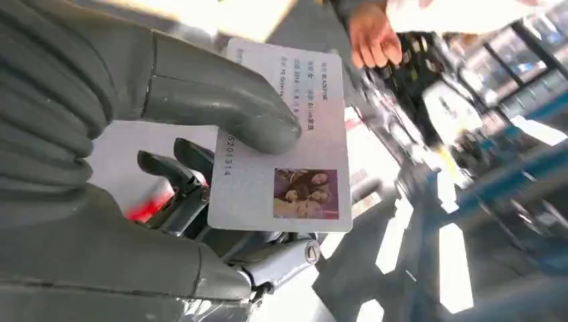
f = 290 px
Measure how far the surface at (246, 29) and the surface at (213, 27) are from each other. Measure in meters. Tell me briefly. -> The distance of the surface at (246, 29) from the surface at (213, 27) is about 0.085 m.
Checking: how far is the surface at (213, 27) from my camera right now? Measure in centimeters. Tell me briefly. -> In camera coordinates, the surface at (213, 27) has a depth of 49.4 cm.
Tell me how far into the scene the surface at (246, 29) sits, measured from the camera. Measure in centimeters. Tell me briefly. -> The camera sees the surface at (246, 29) at a depth of 56.0 cm.
